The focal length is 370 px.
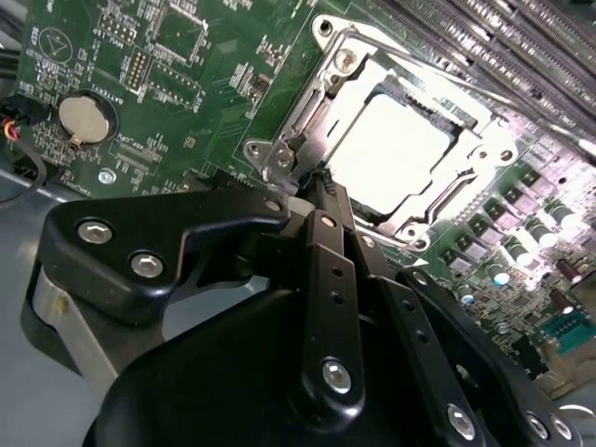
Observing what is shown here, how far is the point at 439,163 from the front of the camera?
157 mm

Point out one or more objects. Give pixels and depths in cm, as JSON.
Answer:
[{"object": "cpu", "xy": [386, 150], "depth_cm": 15.3}, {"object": "motherboard socket", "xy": [317, 126], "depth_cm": 14.9}]

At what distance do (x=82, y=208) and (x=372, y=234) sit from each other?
0.13m

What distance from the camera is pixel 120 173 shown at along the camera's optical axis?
170 mm

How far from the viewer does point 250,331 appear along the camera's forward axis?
0.07 m

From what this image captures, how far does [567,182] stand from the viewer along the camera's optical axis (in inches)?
6.60

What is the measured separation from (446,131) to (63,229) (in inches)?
5.43

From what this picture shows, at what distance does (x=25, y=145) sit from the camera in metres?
0.14

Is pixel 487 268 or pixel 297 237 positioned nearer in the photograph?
pixel 297 237

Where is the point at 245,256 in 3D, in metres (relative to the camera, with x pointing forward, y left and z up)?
(0.111, 0.015, -0.011)

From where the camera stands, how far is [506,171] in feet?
0.54

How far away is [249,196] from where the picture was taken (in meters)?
0.11

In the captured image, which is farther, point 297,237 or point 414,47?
point 414,47

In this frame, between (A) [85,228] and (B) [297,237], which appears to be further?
(B) [297,237]

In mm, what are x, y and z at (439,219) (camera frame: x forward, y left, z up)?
(178, -69, 1)

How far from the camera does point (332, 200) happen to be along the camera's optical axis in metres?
0.14

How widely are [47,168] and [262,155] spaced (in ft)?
0.33
